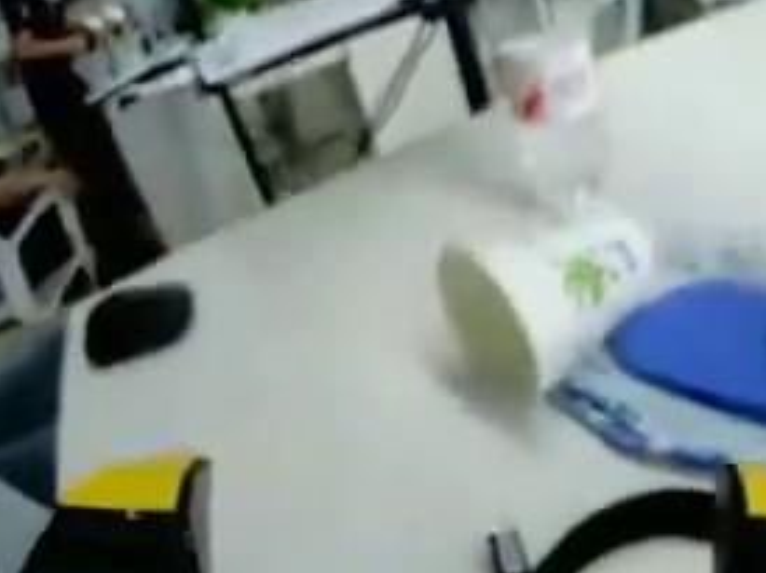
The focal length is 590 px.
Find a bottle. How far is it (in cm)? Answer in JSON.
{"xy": [540, 34], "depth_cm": 35.7}
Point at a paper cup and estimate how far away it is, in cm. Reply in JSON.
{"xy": [526, 300], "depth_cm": 22.4}
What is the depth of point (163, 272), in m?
0.484
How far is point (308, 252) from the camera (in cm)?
44.7
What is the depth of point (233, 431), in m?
0.284
